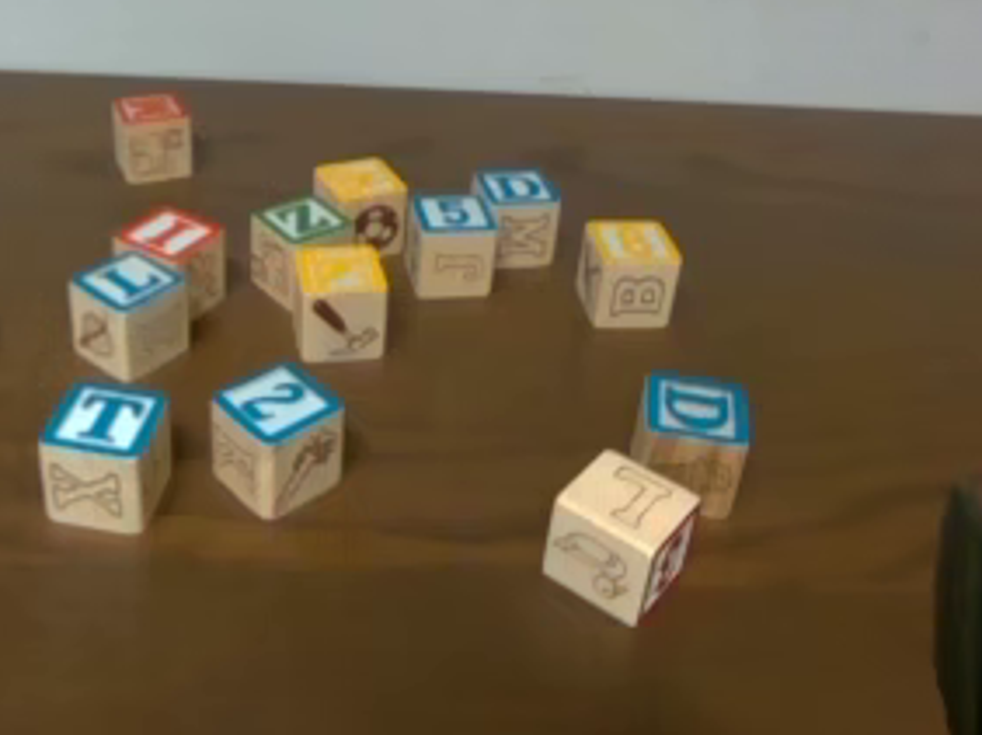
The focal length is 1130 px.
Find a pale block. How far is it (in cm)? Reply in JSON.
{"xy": [625, 513], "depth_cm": 30.6}
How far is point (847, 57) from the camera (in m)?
0.62
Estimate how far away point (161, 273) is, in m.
0.39
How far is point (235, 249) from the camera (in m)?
0.47
